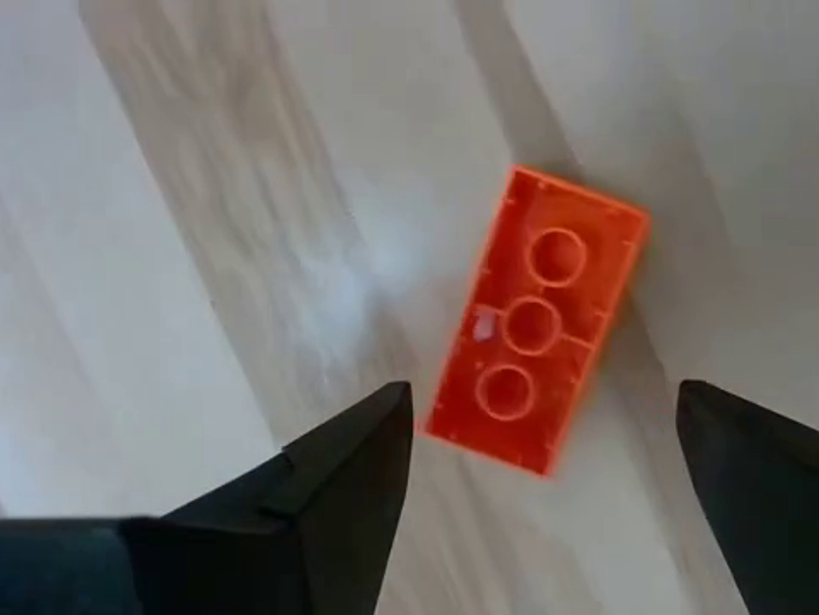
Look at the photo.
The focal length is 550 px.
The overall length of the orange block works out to 6.3 centimetres.
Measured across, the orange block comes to 3.0 centimetres.
